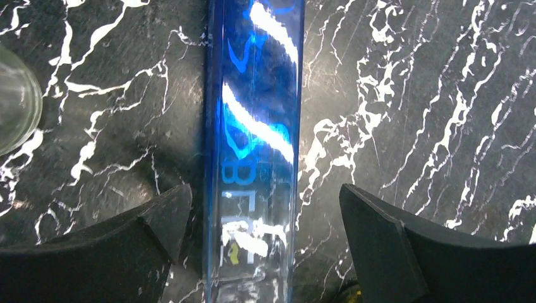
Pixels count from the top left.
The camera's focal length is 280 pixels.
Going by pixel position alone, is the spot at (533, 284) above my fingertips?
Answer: No.
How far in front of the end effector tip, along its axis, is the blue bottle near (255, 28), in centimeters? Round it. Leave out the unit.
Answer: 10
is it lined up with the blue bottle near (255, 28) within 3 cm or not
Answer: No.
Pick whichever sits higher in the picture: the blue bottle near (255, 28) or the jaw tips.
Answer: The blue bottle near (255, 28).
